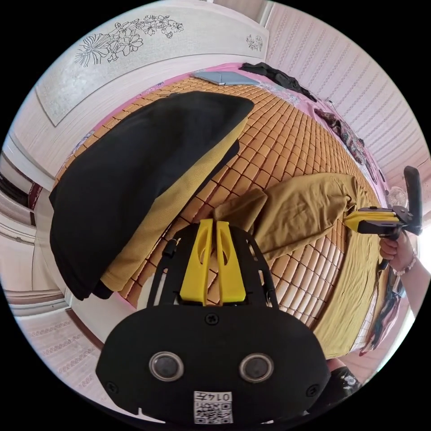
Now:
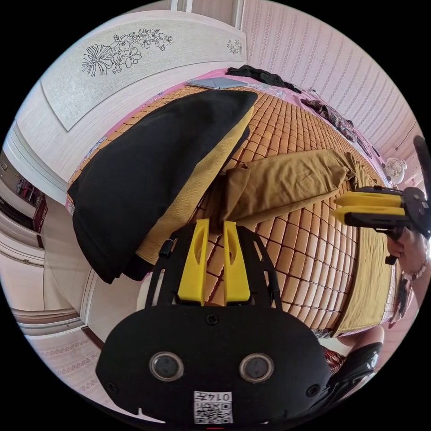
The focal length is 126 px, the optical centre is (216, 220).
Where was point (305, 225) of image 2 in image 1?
[280, 272]
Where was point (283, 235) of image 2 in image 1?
hidden
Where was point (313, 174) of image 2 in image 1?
[307, 209]
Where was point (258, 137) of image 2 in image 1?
[252, 152]
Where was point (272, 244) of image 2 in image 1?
hidden
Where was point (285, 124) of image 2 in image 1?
[289, 137]
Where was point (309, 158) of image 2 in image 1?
[308, 186]
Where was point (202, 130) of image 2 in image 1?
[162, 158]
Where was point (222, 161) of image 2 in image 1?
[187, 197]
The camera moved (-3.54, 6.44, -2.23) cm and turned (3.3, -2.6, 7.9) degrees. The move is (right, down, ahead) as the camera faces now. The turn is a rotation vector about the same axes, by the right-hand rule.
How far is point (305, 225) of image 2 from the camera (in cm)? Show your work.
In image 1: (280, 272)
Lens distortion: too large to triangulate
Depth ≈ 17.9 cm
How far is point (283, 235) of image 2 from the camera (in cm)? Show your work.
In image 1: hidden, so can't triangulate
Depth ≈ 17.5 cm
